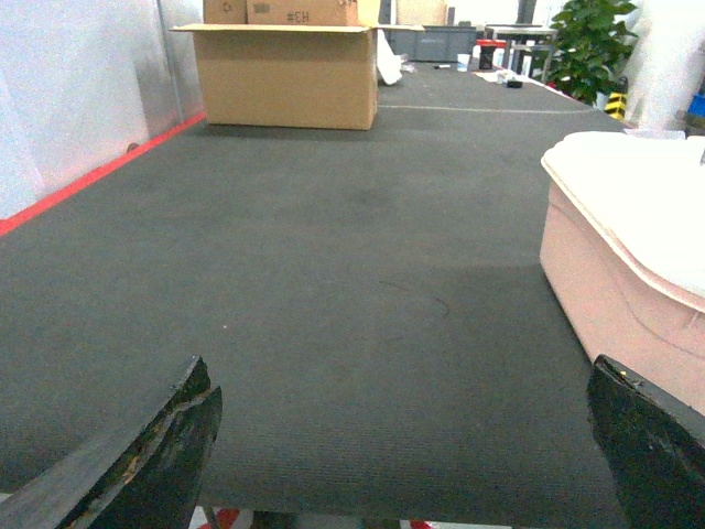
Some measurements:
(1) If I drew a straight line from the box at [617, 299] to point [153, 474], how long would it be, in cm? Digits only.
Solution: 36.3
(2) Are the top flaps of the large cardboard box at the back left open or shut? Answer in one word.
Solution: Open
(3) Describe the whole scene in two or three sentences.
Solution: A wide dark grey surface stretches away from the camera, with two black gripper fingers at the bottom corners. A pale pinkish bin-like object with a white top stands on the right, and brown cardboard boxes are at the back left. Further back are a green leafy plant and assorted equipment.
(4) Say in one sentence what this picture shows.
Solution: It shows a gripper's view across a mostly bare dark surface, with cardboard boxes at the back and a pale pink, white-topped object on the right.
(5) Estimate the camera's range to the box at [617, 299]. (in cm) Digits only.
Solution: 35.0
